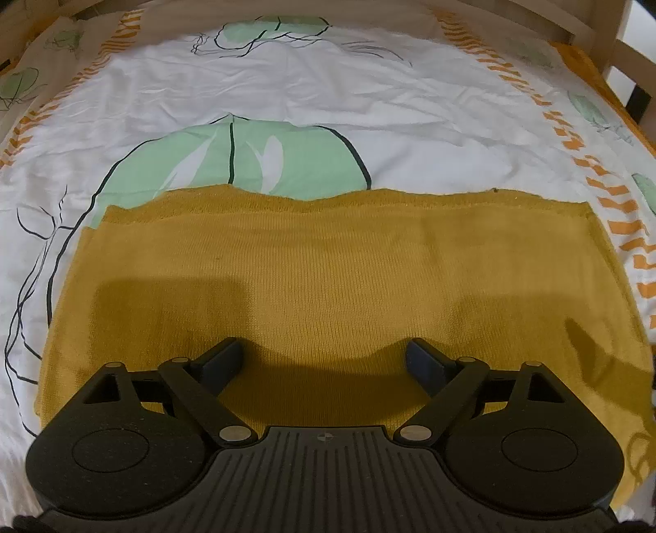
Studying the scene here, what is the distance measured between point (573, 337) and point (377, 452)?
152 mm

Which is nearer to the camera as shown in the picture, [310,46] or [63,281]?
[63,281]

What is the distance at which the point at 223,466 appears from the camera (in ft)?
0.156

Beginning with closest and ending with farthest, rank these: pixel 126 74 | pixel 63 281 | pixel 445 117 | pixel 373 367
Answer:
pixel 373 367 → pixel 63 281 → pixel 445 117 → pixel 126 74

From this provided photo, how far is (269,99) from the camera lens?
253 mm

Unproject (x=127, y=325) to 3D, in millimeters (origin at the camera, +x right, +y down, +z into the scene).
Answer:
(-100, 26, 131)

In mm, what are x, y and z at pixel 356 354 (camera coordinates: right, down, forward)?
(14, 35, 129)

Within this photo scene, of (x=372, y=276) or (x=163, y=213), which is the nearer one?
(x=372, y=276)

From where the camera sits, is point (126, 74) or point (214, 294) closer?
point (214, 294)

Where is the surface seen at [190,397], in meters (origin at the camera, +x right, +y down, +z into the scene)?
(-0.036, 0.033, 0.071)

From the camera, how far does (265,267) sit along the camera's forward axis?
15.2 centimetres

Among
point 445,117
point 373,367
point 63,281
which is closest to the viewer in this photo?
point 373,367

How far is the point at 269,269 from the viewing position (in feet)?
0.496

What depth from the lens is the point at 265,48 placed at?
1.100 ft

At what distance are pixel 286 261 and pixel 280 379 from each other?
2.35 inches

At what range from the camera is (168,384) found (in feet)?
0.251

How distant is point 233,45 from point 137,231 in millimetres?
393

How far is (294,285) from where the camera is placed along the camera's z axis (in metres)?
0.146

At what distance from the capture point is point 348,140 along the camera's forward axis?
197 mm

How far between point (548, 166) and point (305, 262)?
24.5 cm

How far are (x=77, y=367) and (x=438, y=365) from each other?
0.561 ft

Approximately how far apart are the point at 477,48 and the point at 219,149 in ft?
1.767

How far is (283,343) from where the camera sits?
5.13 inches
